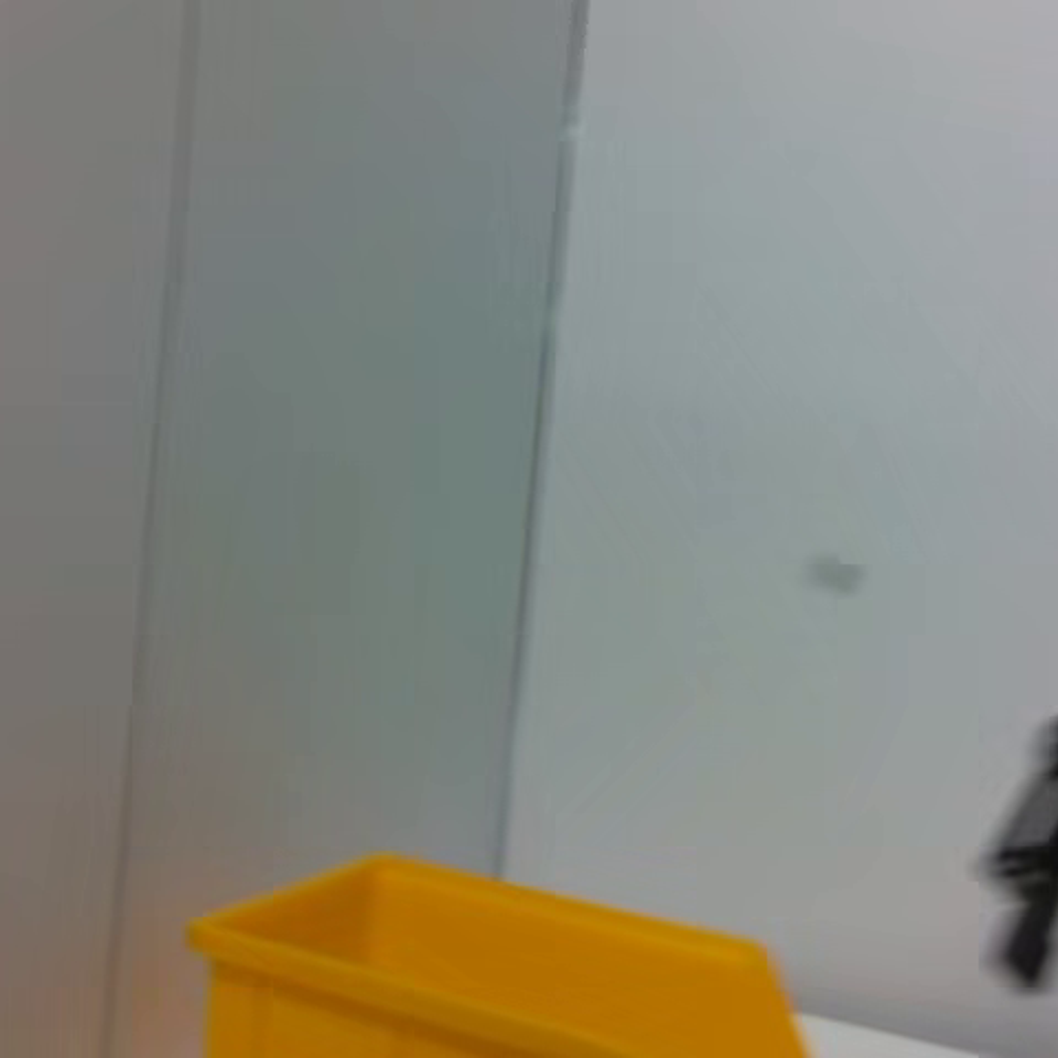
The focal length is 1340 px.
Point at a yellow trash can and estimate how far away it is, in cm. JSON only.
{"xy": [481, 959], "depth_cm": 58.4}
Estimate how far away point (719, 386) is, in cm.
85.2
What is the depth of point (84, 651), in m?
0.515
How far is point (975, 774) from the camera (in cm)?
79.2
